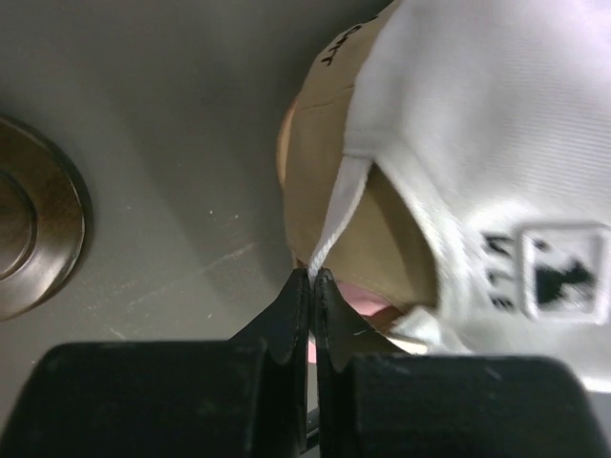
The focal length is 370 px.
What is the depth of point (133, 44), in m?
0.274
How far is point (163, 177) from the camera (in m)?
0.298
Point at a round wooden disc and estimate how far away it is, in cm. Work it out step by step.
Location: (41, 202)
Endpoints: (42, 137), (42, 300)
Apparent size = 300 - 137 = 163 px
Real size: about 12.0 cm
Depth = focal length * real size / apparent size = 370 * 12.0 / 163 = 27.2 cm
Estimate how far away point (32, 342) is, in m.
0.297
